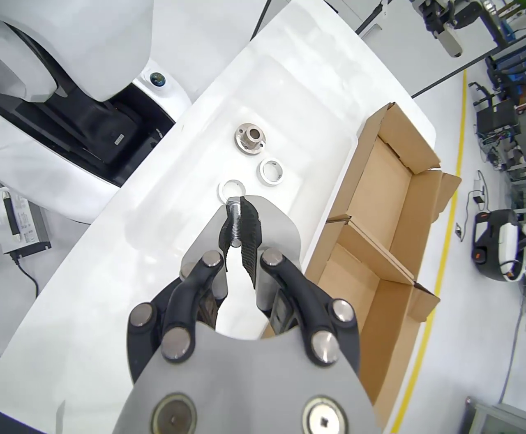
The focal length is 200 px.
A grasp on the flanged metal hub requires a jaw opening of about 5.4 cm.
